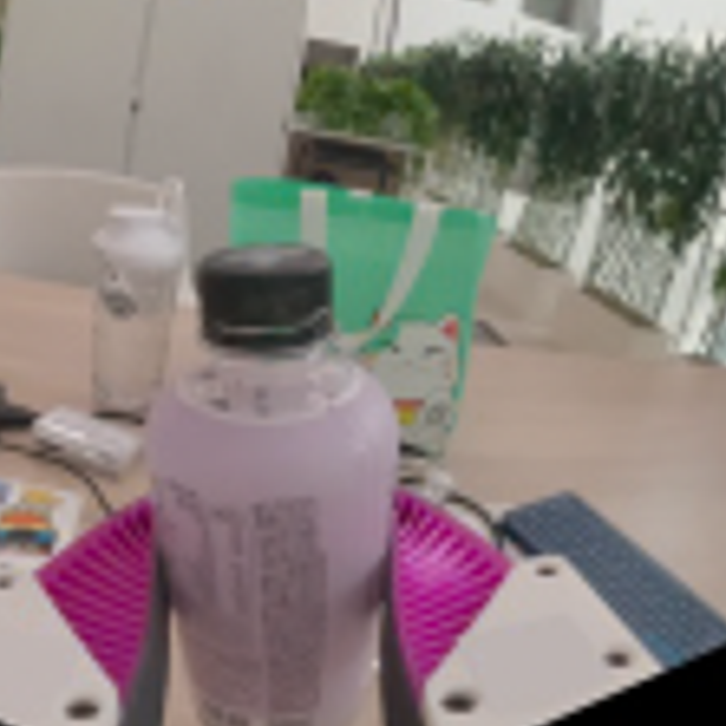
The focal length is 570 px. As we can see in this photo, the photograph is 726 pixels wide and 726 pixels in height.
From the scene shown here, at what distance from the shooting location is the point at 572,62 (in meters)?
3.111

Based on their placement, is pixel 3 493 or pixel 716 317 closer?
pixel 3 493

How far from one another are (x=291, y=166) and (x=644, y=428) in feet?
8.562

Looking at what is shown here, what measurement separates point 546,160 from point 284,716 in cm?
393.5

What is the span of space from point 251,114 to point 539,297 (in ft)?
6.730

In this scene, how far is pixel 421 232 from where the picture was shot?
1.679 feet

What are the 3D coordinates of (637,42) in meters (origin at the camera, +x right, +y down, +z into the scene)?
(1.623, -1.672, 2.550)

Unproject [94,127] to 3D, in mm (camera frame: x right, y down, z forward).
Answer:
(-1321, -1147, 2438)

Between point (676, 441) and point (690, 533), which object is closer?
point (690, 533)

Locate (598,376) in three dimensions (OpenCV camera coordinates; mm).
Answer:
(429, 37, 979)

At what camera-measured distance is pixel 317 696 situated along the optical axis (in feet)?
0.421

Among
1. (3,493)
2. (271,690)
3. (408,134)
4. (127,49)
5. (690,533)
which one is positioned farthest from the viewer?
(408,134)

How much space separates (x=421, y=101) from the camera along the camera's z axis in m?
2.912

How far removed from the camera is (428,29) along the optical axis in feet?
21.274

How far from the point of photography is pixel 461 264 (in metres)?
0.534

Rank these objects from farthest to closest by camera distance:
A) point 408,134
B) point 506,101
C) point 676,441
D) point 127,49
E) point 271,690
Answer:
point 506,101, point 408,134, point 127,49, point 676,441, point 271,690

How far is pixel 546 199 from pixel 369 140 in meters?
1.425

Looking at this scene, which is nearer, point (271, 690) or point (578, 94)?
point (271, 690)

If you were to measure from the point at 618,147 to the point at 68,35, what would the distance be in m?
3.032

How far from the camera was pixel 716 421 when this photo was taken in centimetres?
88.1

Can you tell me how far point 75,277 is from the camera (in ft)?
2.904

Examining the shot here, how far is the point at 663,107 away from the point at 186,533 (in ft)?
10.246

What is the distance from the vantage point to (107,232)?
1.559ft
